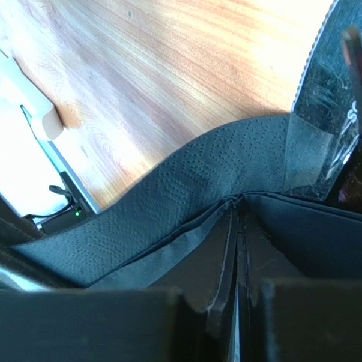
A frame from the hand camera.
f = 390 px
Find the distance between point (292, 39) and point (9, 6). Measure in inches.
15.5 in

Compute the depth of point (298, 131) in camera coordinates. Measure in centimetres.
9.8 cm

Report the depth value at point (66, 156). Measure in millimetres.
573 mm

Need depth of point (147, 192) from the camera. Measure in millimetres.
142 mm

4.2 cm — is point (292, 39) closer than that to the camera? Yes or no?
no

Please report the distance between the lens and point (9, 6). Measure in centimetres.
40.1 cm

